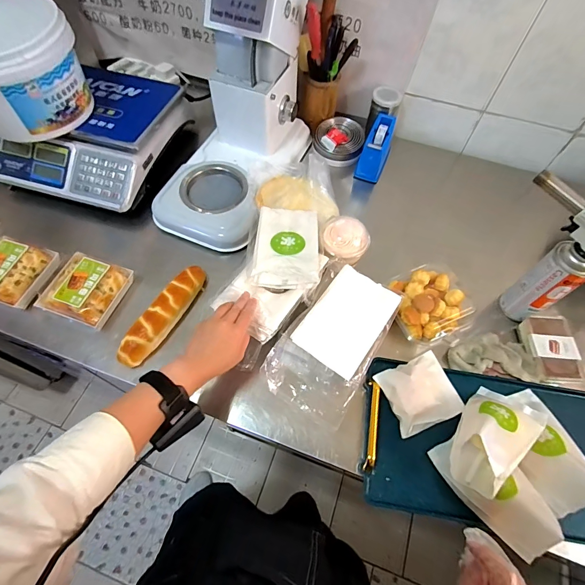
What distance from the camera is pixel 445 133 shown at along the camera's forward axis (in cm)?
85.2

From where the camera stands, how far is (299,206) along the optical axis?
0.727 metres

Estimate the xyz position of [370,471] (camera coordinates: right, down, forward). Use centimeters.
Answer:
(11.4, 26.2, 50.1)

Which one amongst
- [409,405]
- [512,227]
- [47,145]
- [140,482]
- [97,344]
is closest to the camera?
[409,405]

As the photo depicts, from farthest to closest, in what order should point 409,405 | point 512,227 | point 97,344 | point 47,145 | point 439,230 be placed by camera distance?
1. point 439,230
2. point 512,227
3. point 47,145
4. point 97,344
5. point 409,405

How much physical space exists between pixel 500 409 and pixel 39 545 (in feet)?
1.779

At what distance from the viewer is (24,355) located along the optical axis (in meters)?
1.007

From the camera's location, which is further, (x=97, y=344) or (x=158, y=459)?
(x=158, y=459)

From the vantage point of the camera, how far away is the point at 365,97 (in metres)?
0.820

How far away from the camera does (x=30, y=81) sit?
58.4 centimetres

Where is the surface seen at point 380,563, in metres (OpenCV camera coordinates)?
(0.278, 0.855, 1.084)

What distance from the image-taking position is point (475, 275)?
2.760ft

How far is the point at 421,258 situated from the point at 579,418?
1.555 ft

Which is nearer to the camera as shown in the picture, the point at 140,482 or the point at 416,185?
the point at 416,185

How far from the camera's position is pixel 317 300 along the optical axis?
1.884 feet

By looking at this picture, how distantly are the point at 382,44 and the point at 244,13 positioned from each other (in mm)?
325

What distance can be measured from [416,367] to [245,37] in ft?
2.082

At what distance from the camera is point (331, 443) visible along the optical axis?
53.6 centimetres

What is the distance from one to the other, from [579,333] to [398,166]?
0.554 m

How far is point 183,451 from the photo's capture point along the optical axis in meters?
1.198

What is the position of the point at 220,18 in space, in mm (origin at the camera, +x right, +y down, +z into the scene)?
(-123, -470, 589)

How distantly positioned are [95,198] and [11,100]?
192 millimetres

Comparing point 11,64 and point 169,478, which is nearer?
point 11,64
